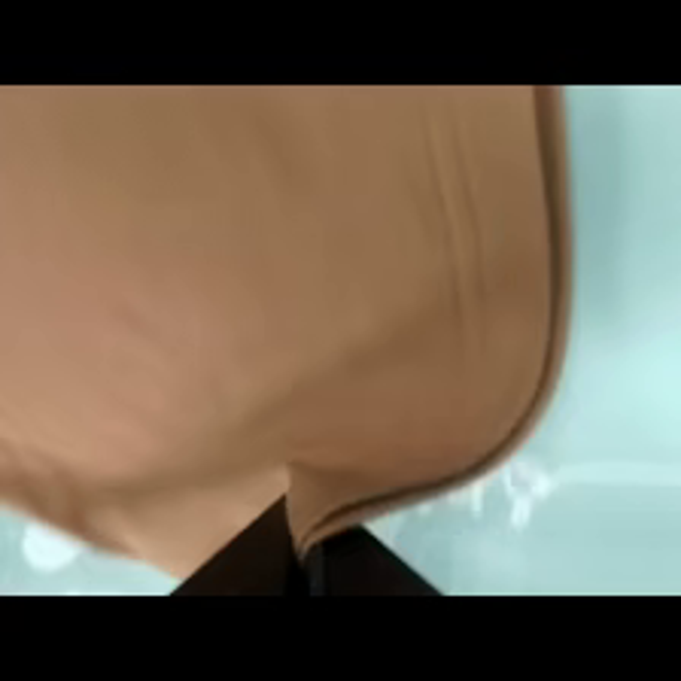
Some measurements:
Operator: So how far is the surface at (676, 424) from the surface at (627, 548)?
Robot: 1.8 inches.
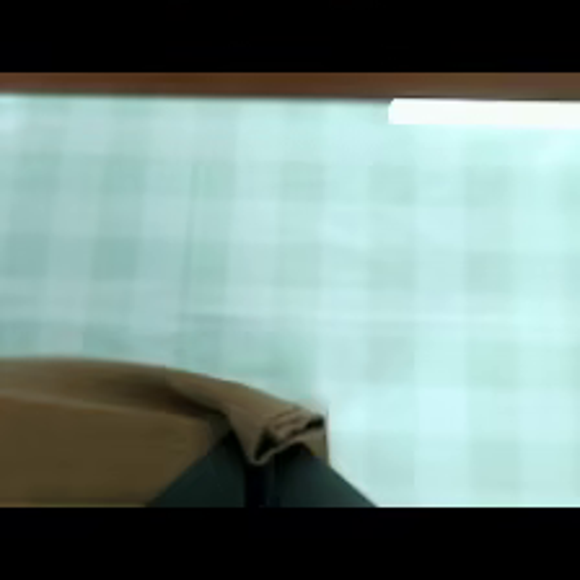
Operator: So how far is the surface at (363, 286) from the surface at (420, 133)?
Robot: 6.1 inches.
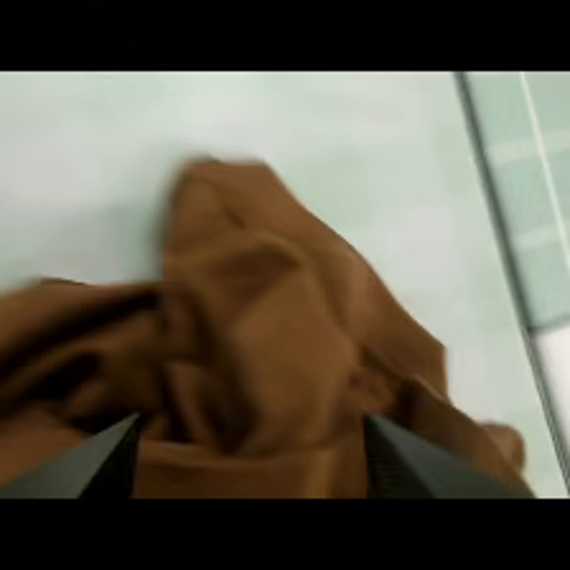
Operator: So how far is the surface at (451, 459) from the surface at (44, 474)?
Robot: 4.1 inches.
